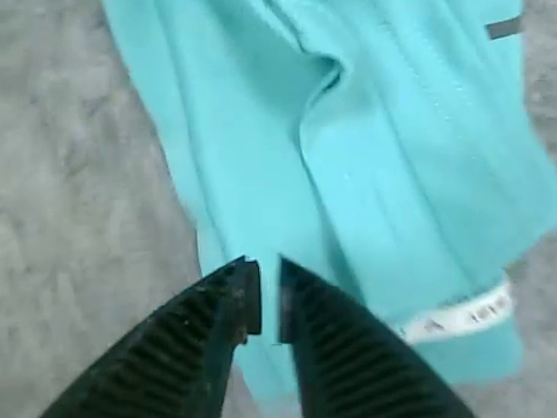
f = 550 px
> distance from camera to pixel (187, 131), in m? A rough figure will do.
About 0.16 m from the camera.
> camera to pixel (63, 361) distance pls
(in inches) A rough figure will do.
That's 8 in.
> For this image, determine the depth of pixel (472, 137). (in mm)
Pixel (472, 137) sits about 165 mm away.
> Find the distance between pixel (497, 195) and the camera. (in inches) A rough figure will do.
Roughly 7 in.
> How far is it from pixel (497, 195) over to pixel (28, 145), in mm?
Around 143 mm, point to point.
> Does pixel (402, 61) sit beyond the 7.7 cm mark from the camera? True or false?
true
